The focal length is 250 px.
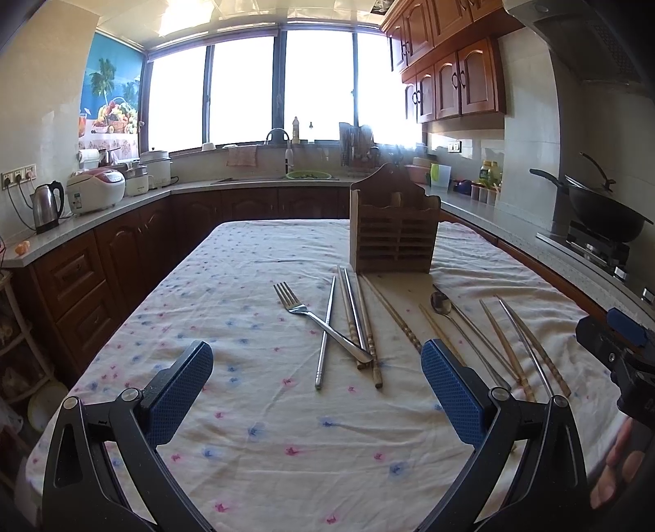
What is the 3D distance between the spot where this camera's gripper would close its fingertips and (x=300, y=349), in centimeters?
12.9

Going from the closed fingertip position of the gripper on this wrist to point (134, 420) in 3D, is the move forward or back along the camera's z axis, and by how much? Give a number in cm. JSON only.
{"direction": "back", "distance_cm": 8.2}

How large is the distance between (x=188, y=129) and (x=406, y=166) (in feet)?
6.221

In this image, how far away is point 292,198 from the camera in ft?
4.680

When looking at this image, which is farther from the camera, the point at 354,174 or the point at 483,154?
the point at 354,174

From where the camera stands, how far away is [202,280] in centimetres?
38.0

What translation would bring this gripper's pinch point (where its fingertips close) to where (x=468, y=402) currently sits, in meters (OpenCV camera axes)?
(0.049, 0.008, -0.069)

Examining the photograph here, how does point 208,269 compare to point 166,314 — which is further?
point 208,269

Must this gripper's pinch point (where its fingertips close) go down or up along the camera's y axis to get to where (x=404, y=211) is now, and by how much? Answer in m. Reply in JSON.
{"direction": "up", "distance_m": 0.125}

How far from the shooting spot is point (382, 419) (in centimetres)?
17.1

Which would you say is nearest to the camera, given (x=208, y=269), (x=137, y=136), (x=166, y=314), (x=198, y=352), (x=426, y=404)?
(x=198, y=352)

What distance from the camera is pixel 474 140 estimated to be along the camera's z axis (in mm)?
1261

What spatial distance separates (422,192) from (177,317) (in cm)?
44.5

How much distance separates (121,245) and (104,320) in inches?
14.10

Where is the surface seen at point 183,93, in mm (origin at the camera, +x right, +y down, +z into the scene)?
(-1200, -1600, 1654)

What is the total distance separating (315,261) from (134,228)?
1.089 m

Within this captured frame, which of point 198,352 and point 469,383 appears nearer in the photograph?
point 469,383

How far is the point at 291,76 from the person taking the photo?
66.91 inches

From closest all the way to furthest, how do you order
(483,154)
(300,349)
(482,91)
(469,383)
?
(469,383) → (300,349) → (482,91) → (483,154)

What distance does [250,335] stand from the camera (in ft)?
0.876

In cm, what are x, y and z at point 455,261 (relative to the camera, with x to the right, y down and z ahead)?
(29.2, -1.6, 47.1)

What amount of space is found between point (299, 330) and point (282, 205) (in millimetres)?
1253

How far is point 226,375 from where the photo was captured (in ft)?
0.695

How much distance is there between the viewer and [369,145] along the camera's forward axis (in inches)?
64.44

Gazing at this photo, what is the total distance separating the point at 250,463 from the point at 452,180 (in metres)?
1.838

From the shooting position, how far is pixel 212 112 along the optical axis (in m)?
1.788

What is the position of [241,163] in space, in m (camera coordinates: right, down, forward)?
(-0.575, -0.818, 1.795)
